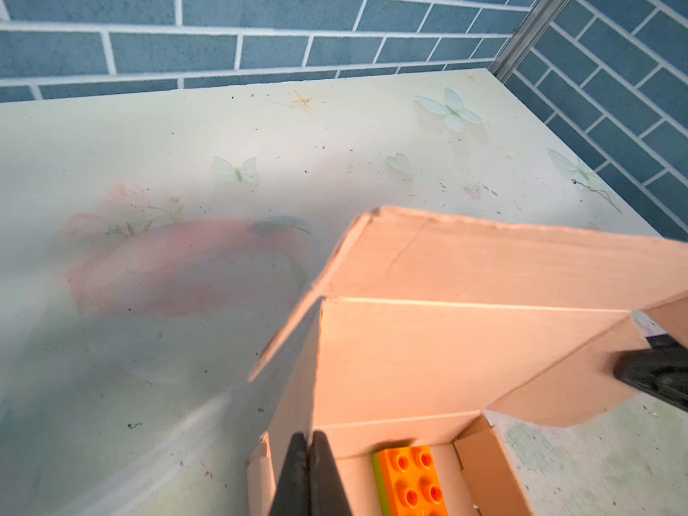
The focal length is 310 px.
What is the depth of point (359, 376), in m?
0.131
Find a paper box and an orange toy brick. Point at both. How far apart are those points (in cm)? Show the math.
Paper box: pixel (471, 315), depth ≈ 11.0 cm
Orange toy brick: pixel (406, 476), depth ≈ 18.5 cm
Offset across the image ≈ 10.0 cm
Depth offset = 18.5 - 11.0 = 7.5 cm
Distance = sqrt(offset across the image^2 + depth offset^2) = sqrt(10.0^2 + 7.5^2) = 12.5 cm
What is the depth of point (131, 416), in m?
0.181
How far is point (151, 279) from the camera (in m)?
0.223
